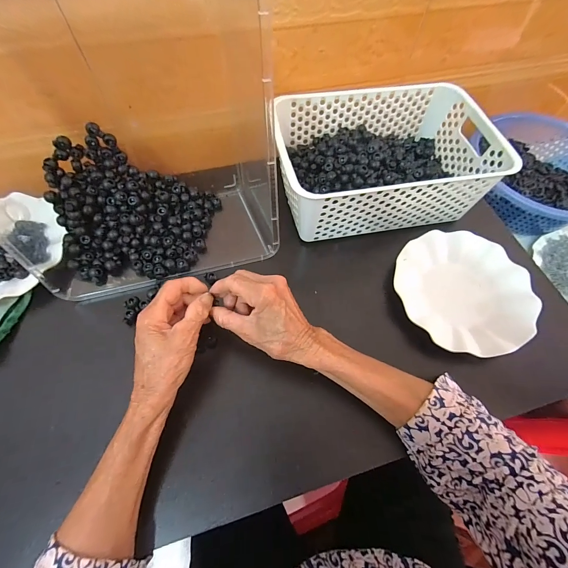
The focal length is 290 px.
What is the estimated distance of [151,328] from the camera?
286mm

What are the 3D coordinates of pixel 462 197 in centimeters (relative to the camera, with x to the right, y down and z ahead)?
(25.4, -12.3, 41.8)

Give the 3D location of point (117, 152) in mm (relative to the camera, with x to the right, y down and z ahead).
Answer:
(-225, -178, 399)

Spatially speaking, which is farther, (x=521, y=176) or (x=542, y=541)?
(x=521, y=176)

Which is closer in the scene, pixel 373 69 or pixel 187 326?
pixel 187 326

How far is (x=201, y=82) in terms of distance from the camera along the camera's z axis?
15.83 inches

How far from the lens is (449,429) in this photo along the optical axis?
277 mm

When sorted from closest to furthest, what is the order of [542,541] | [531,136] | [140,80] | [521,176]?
[542,541] → [140,80] → [521,176] → [531,136]

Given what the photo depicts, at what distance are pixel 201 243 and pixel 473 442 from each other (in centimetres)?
39.5

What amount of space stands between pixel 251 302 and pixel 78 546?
0.242 m

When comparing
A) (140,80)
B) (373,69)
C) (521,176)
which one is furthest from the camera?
(521,176)

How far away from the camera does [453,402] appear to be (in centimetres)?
28.7

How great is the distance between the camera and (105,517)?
9.91 inches

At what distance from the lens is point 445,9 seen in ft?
1.363

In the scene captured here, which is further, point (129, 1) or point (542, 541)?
point (129, 1)

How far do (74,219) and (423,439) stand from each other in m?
0.485

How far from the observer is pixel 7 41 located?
31.4cm

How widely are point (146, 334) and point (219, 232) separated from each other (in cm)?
25.8

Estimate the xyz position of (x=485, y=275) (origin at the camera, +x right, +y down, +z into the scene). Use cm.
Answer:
(29.2, -1.2, 42.4)

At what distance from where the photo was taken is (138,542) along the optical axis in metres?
0.275

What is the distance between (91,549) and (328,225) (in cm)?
41.1

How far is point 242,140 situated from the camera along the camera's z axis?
18.37 inches

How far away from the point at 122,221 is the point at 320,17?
0.374 meters
